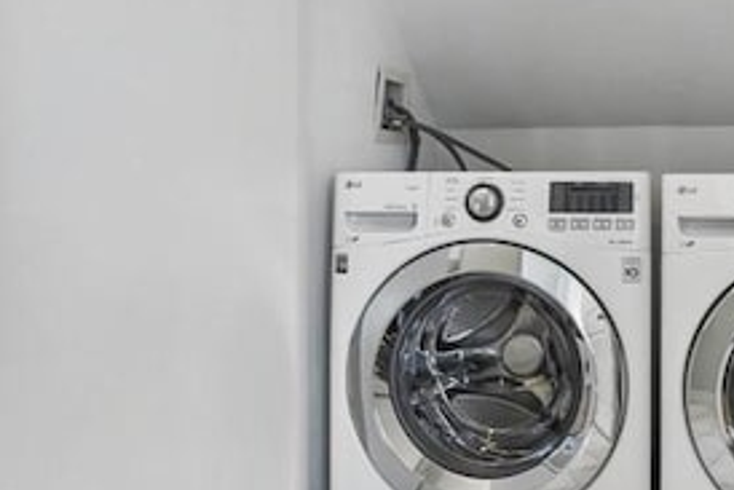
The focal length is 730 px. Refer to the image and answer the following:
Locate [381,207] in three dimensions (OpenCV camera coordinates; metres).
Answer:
(0.04, -0.08, 1.61)

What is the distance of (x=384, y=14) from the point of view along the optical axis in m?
1.97

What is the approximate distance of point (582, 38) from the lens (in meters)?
1.90

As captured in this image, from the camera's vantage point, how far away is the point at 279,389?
4.93ft

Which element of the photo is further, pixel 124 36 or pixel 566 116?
pixel 566 116

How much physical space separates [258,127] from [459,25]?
2.71 feet

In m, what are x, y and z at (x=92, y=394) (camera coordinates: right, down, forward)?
(-0.33, 0.19, 1.07)

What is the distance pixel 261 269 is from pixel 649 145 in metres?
1.35

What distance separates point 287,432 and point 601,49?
125cm

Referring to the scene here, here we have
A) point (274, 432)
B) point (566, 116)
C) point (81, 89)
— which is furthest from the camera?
point (566, 116)

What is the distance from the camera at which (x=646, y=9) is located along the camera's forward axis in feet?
5.76

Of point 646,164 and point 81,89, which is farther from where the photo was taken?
point 646,164

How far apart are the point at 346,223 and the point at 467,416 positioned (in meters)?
0.49

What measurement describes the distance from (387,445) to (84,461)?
68 centimetres

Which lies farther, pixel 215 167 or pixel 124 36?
pixel 215 167

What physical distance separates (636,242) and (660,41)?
0.75m

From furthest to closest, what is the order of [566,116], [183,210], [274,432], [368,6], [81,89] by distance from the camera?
[566,116] > [368,6] > [274,432] > [183,210] > [81,89]

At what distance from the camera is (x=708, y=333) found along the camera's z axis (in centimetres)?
133

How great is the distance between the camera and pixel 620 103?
6.85 ft

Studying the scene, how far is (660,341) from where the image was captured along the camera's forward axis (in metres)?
1.44

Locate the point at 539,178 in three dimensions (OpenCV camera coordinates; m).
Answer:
(0.36, -0.14, 1.48)

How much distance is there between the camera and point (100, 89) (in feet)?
3.48

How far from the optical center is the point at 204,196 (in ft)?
4.15
